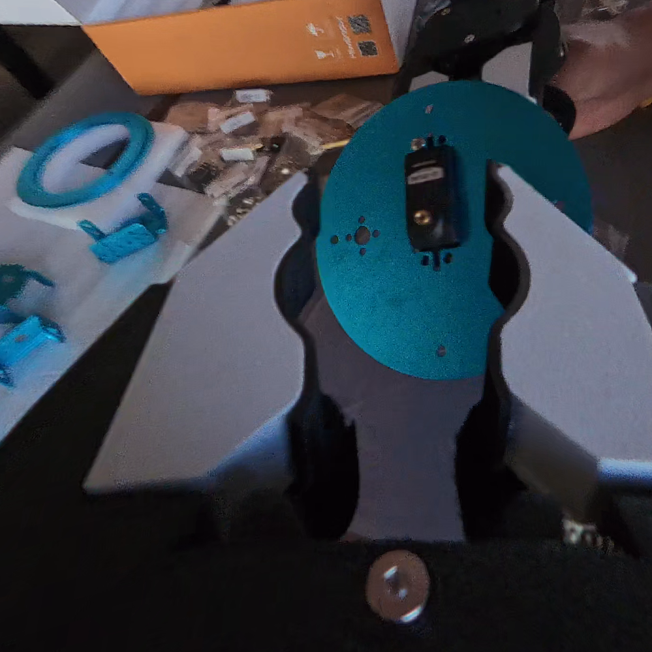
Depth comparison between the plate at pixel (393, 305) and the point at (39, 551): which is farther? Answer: the plate at pixel (393, 305)
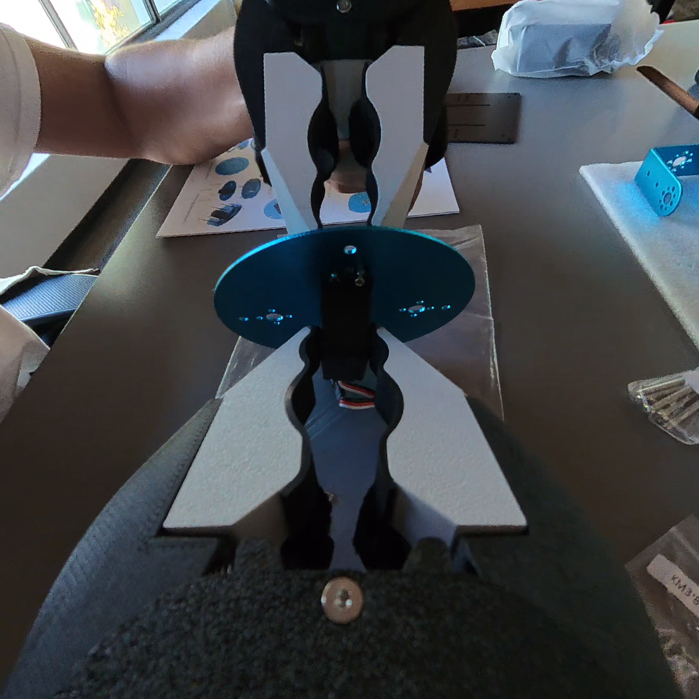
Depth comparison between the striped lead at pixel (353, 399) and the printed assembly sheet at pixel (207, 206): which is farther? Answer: the printed assembly sheet
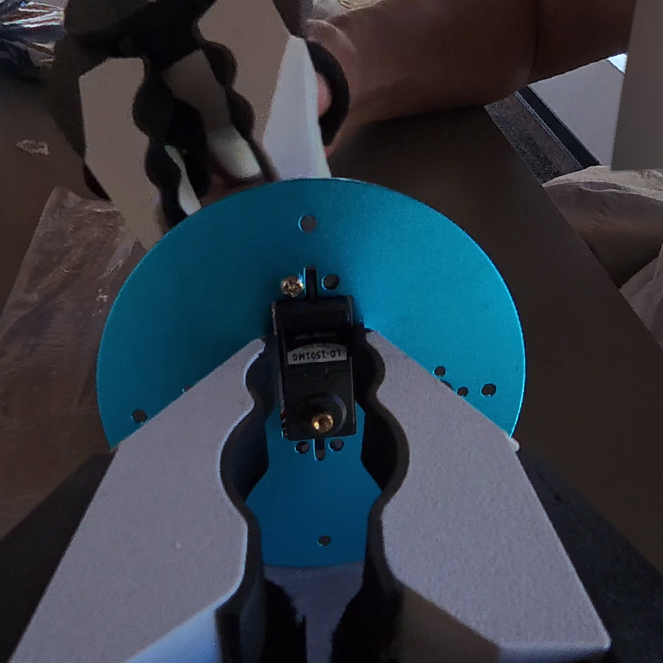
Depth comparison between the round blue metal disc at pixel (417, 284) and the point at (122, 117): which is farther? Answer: the point at (122, 117)
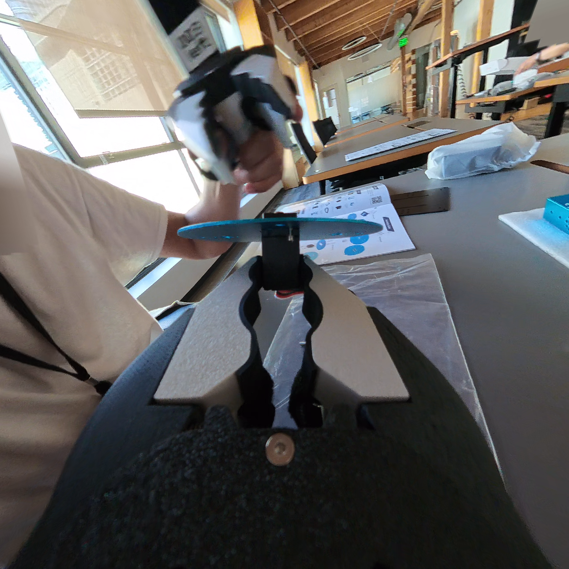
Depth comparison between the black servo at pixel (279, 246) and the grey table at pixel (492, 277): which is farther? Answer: the grey table
